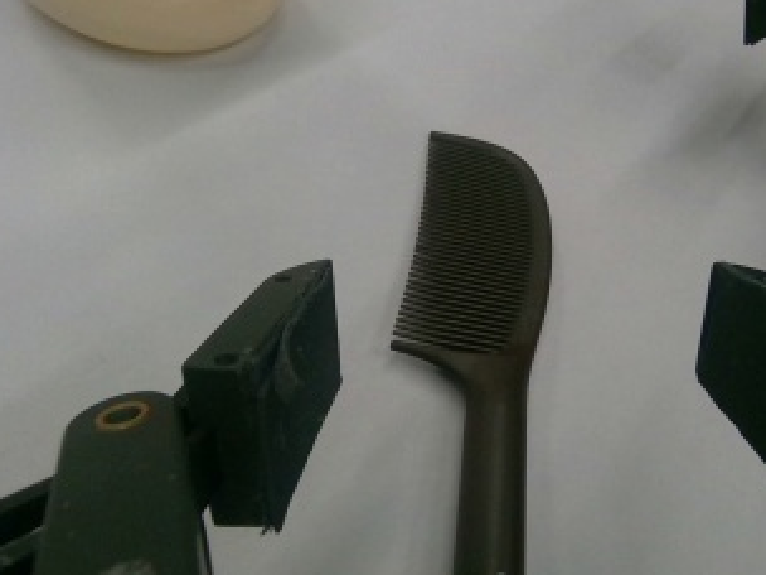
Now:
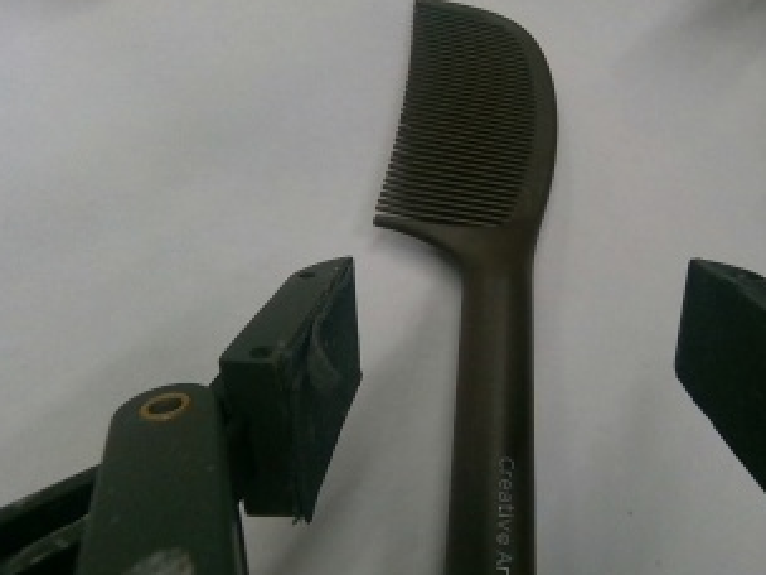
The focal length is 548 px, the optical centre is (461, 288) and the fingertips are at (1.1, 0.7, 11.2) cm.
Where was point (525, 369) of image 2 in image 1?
[519, 489]
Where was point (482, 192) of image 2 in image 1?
[484, 319]
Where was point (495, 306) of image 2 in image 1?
[494, 430]
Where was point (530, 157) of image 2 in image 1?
[527, 285]
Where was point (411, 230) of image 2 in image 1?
[424, 354]
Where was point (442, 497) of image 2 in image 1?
out of view
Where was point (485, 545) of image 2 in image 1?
out of view
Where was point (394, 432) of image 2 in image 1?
[400, 540]
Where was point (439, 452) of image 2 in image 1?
[440, 559]
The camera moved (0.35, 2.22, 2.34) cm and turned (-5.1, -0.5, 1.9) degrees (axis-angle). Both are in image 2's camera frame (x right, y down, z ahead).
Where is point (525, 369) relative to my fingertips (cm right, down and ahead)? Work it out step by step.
Same point in image 1: (519, 489)
Lens distortion: small
With the camera's turn undone = (519, 489) rotated by (5.1, 0.5, -1.9) degrees = (528, 433)
Shift in y = 433 − 369 = 64 px
Pixels from centre = 433 − 288 = 145 px
Depth = (focal length × move down − pixels from centre × move ahead) ÷ shift = (548 × 2.22 − 145 × 2.34) ÷ 64 = (1216.56 − 339.3) ÷ 64 = 877.26 ÷ 64 = 13.7 cm
Right of the camera = (x − centre x) × depth ÷ focal length = (525 − 461) × 13.7 ÷ 548 = 1.6 cm
Down from the camera = (y − centre y) × depth ÷ focal length = (369 − 288) × 13.7 ÷ 548 = 2.0 cm
From the fingertips = (right, down, depth) − fingertips = (1.6, 2.0, 13.7) − (1.1, 0.7, 11.2) = (0.5, 1.3, 2.5) cm
Between the fingers? no
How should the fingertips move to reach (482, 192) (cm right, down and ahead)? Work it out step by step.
Same point in image 1: (484, 319)
Lens distortion: small
With the camera's turn undone = (484, 319) rotated by (5.1, 0.5, -1.9) degrees = (489, 269)
Shift in y = 269 − 192 = 77 px
Pixels from centre = 269 − 288 = -19 px
Depth = (focal length × move down − pixels from centre × move ahead) ÷ shift = (548 × 2.22 − (-19) × 2.34) ÷ 77 = (1216.56 − (-44.46)) ÷ 77 = 1261.02 ÷ 77 = 16.4 cm
Right of the camera = (x − centre x) × depth ÷ focal length = (482 − 461) × 16.4 ÷ 548 = 0.6 cm
Down from the camera = (y − centre y) × depth ÷ focal length = (192 − 288) × 16.4 ÷ 548 = -2.9 cm
From the fingertips = (right, down, depth) − fingertips = (0.6, -2.9, 16.4) − (1.1, 0.7, 11.2) = (-0.5, -3.6, 5.2) cm
Between the fingers? no
